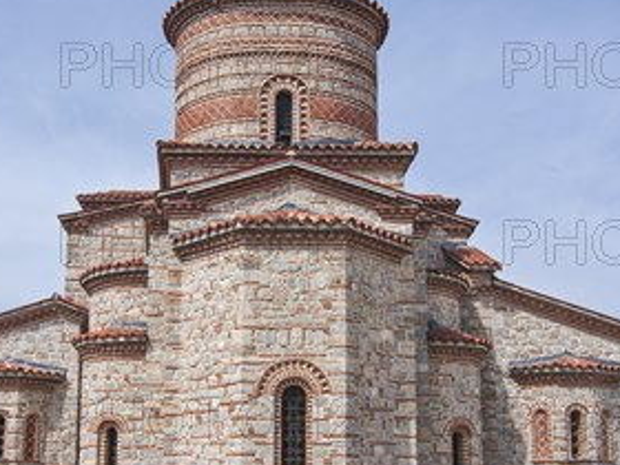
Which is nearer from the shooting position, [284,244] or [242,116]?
[284,244]

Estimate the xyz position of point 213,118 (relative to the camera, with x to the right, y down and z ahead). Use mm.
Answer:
(-1827, -2137, 16481)

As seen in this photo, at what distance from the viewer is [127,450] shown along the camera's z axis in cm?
1254

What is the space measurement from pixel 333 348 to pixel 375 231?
1725mm

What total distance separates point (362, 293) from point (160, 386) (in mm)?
3500

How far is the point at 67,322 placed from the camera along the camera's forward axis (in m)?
15.7

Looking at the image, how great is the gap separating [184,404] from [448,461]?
4196 millimetres

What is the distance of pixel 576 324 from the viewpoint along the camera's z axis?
16.2 meters

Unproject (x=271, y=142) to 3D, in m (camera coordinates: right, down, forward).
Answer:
(-0.71, -1.62, 15.88)

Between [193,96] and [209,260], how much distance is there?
6.18m

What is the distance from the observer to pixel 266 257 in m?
11.1

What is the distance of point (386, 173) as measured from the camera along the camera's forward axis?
591 inches

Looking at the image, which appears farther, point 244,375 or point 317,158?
point 317,158

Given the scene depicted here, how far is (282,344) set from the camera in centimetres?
1078

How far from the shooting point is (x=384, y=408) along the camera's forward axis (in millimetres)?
11101

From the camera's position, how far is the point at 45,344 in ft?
51.2

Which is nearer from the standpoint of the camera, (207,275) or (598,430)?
(207,275)

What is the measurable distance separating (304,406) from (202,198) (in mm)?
3633

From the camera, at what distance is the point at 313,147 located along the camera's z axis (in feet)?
49.3

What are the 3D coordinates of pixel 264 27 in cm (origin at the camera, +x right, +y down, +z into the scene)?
(-86, -382, 1656)

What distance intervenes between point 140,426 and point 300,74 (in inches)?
289
